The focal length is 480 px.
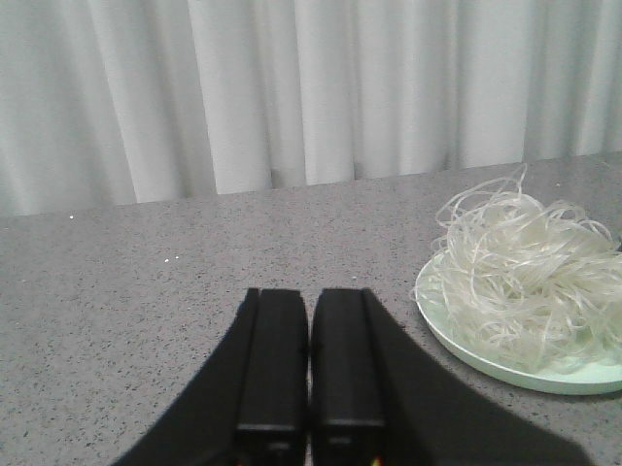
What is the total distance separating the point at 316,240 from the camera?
530 millimetres

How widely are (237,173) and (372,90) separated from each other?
225mm

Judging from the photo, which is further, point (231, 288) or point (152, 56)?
point (152, 56)

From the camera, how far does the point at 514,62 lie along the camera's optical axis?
64.5 centimetres

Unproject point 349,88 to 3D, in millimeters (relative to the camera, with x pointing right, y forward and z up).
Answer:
(52, 663, 171)

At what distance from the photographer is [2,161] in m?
0.663

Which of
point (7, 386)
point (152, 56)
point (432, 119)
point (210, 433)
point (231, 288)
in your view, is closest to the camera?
point (210, 433)

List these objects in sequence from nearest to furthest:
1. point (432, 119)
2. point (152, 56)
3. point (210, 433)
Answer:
point (210, 433), point (152, 56), point (432, 119)

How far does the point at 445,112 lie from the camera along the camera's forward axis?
704mm

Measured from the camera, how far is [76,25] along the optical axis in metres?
0.618

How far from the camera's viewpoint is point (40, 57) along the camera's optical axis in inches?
24.51

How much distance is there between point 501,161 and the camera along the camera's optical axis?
27.65 inches

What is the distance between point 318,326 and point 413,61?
597mm

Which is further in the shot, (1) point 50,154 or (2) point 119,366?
(1) point 50,154

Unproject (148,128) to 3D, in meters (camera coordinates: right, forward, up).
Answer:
(-0.223, 0.652, 0.113)

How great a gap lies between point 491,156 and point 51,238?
1.991ft

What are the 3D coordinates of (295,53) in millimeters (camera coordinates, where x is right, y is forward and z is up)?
(-21, 640, 211)

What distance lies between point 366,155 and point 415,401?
2.175ft

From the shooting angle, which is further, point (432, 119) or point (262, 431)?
point (432, 119)

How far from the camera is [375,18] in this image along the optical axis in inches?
24.84

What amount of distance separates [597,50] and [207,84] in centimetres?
52.4

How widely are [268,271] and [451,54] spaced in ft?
1.384

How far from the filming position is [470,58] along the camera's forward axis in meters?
0.666
